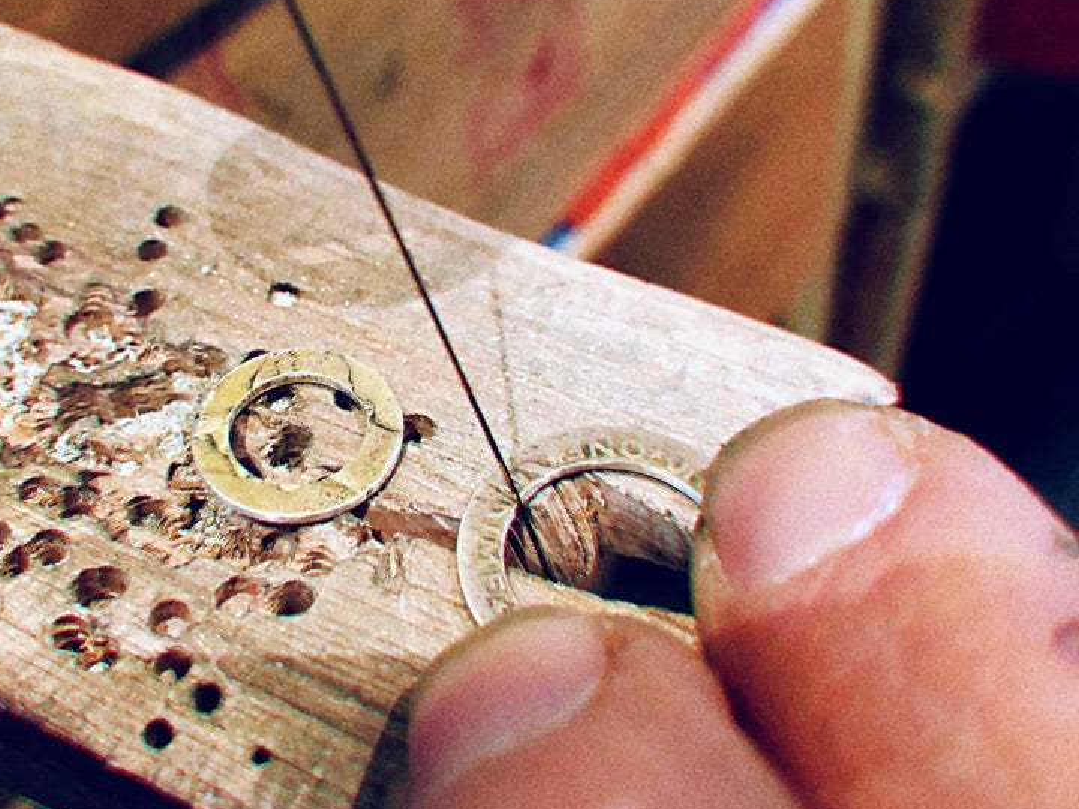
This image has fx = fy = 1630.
1. I'd like to know the distance between the coin ring blank at (555, 469) and the spot at pixel (84, 653). Give it in centimeters. Roughly is fine. Return JSON.
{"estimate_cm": 4}
2. Tell me the distance from the viewpoint to the coin ring blank at (555, 469). Give it in centimeters. Roughly is fine. Return JSON.
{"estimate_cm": 12}
3. depth of the spot at pixel (84, 653)
Give it in centimeters. Roughly is fine. Return JSON.
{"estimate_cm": 12}
4. depth of the spot at pixel (257, 597)
Give it in centimeters. Roughly is fine. Return JSON.
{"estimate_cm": 12}
5. Tell me how far it is between the spot at pixel (1057, 689) and the spot at pixel (257, 597). Give it in centimeters. Roughly is fine. Return JSON.
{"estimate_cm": 6}
